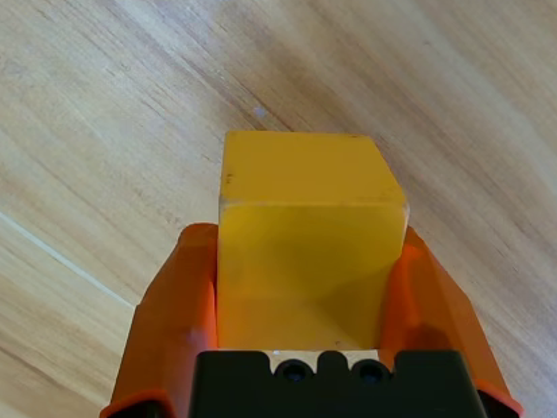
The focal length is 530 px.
Do you think the point at (287,406) or the point at (259,6) is closer to the camera? Use a full sentence. Of the point at (287,406) and the point at (259,6), the camera is closer to the point at (287,406).
I'm checking: the point at (86,154) further than 40 cm from the camera? (yes/no) No.
What distance is the point at (502,317) from the camera at? [centimeters] Use a full sentence. In this image, the depth of the point at (502,317) is roughly 23.1 cm.
dist the point at (363,395) to the point at (259,6)? [centimeters] Use a full sentence. The 3D distance between the point at (363,395) and the point at (259,6) comes to 13.3 cm.
Find the difference in distance from the camera, the point at (417,310) versus the point at (398,411). [centimeters] Use a full sentence. With the point at (398,411) set to zero depth, the point at (417,310) sits at 3.4 cm.
Could you estimate how far the point at (363,395) is from the camera? [centimeters] Use a full sentence. The image puts the point at (363,395) at a depth of 7.5 cm.
If I drew a straight line from the point at (86,154) to the point at (287,406), how long would it be? [centimeters] Use a full sentence. The real-world distance between the point at (86,154) and the point at (287,406) is approximately 14.7 cm.
